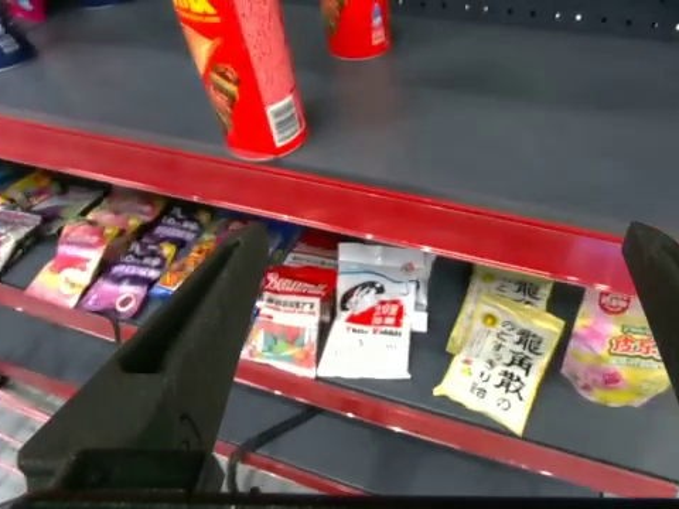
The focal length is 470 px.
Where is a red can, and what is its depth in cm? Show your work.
Location: (234, 33)
Endpoints: (204, 83), (290, 64)
Span in pixels = √((290 - 204)² + (83 - 64)²) = 88 px
Real span ≈ 5.9 cm
Distance = focal length · real span / span in pixels = 470 · 5.9 / 88 = 31.5 cm
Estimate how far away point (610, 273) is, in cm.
31.3
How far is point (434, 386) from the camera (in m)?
0.689
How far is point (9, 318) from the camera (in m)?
1.282
